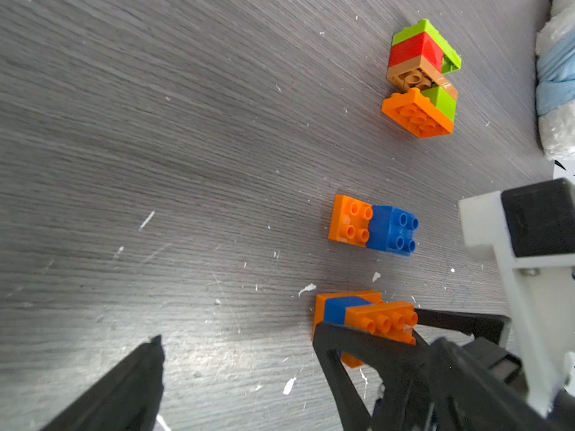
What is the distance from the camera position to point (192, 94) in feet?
0.489

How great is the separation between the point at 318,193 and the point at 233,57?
0.323 ft

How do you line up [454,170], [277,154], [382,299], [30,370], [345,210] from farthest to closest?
[454,170] → [382,299] → [345,210] → [277,154] → [30,370]

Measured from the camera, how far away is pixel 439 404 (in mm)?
92

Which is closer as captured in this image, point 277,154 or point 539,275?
point 539,275

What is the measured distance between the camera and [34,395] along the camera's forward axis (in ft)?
0.398

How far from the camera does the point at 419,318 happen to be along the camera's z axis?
213 mm

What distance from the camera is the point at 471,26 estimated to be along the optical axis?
1.103 ft

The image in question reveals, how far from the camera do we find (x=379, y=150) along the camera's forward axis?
24.2cm

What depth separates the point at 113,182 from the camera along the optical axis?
132 mm

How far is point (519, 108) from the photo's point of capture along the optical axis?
443 millimetres

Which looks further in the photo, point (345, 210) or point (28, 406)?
point (345, 210)

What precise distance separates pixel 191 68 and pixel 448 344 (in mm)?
159

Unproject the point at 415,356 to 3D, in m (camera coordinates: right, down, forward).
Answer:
(0.054, 0.055, 0.124)

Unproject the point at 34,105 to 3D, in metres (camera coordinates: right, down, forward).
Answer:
(-0.101, -0.041, 0.114)

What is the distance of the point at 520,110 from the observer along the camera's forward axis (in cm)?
44.6

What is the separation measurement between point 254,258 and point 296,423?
11.5 centimetres

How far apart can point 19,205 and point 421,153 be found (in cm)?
29.6

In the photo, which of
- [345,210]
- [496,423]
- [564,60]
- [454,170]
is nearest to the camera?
[496,423]

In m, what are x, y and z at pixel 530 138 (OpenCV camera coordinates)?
(0.416, -0.124, 0.479)

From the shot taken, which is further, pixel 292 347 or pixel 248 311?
pixel 292 347

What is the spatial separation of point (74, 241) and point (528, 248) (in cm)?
19.8

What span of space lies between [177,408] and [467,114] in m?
0.388
